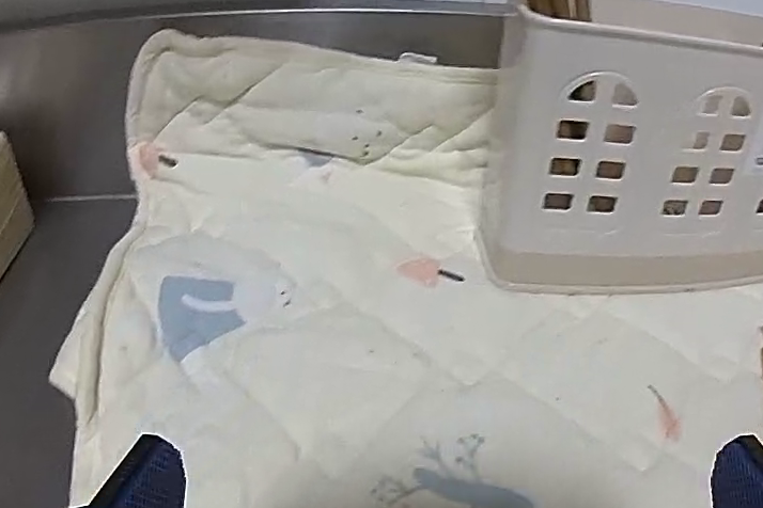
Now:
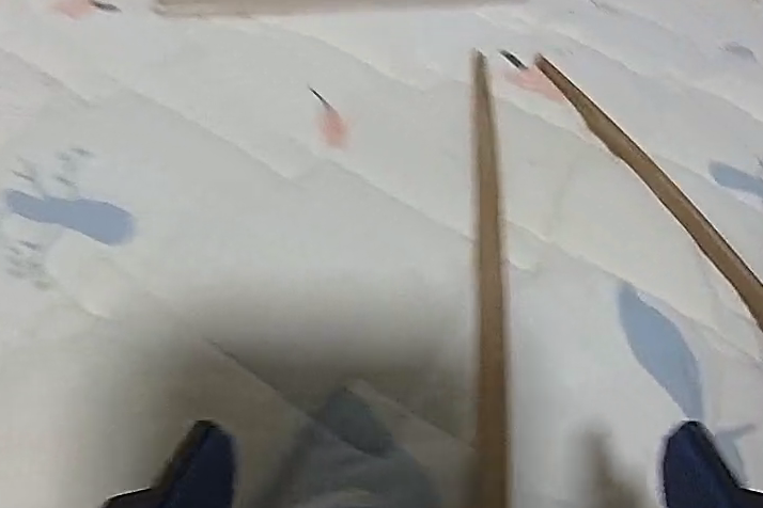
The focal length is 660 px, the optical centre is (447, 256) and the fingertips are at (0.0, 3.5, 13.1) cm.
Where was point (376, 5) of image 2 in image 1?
[678, 289]
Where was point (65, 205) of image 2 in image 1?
[471, 487]
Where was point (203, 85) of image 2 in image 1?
[559, 375]
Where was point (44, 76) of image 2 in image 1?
[412, 347]
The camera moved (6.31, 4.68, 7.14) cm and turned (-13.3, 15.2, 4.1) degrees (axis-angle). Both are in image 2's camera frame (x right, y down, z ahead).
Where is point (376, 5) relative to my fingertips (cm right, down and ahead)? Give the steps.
Same point in image 1: (678, 289)
Lens distortion: too large to triangulate
Depth by eye ≈ 29.1 cm
Right of the camera ≈ -3.3 cm
Down from the camera ≈ -11.7 cm
From the fingertips = (right, down, depth) − fingertips = (-3.3, -11.7, 29.1) − (0.0, 3.5, 13.1) = (-3.3, -15.2, 16.0) cm
Between the fingers? no
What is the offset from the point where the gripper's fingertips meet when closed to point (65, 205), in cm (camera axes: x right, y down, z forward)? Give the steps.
Same point in image 1: (471, 487)
Lens distortion: too large to triangulate
Depth by eye ≈ 17.2 cm
Right of the camera ≈ -11.3 cm
Down from the camera ≈ -1.5 cm
From the fingertips = (right, down, depth) − fingertips = (-11.3, -1.5, 17.2) − (0.0, 3.5, 13.1) = (-11.3, -5.0, 4.1) cm
Between the fingers? no
